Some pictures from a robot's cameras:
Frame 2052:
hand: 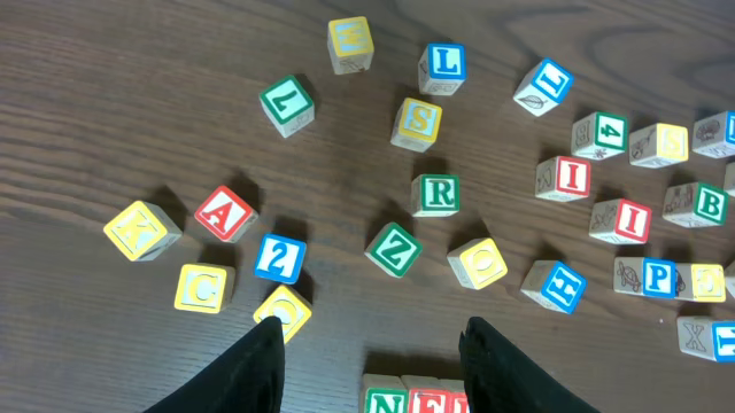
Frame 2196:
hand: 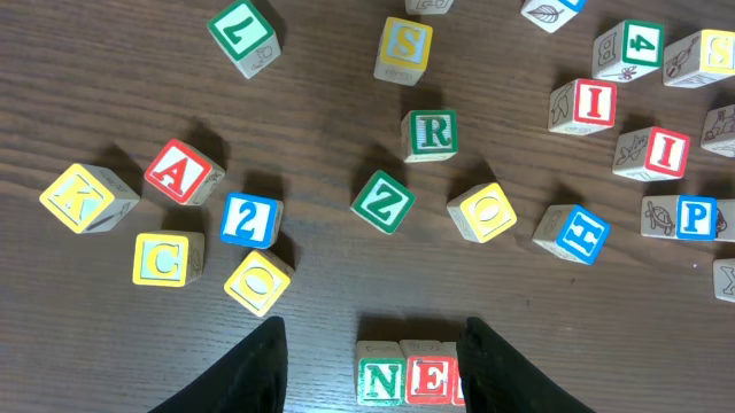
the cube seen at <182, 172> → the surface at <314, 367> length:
15.4 centimetres.
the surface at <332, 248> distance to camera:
25.7 centimetres.
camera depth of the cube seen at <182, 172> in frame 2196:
21.8 centimetres.
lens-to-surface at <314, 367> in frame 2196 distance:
25.5 centimetres.
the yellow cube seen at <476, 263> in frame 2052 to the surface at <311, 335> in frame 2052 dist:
13.5 centimetres.
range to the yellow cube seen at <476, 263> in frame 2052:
27.7 centimetres.
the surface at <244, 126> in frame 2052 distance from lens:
29.6 centimetres.
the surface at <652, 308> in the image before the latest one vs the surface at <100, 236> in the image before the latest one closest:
The surface at <100, 236> in the image before the latest one.
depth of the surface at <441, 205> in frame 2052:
28.0 centimetres.
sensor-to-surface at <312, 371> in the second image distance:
25.5 centimetres.
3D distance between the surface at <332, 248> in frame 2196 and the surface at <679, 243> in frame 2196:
26.6 centimetres.
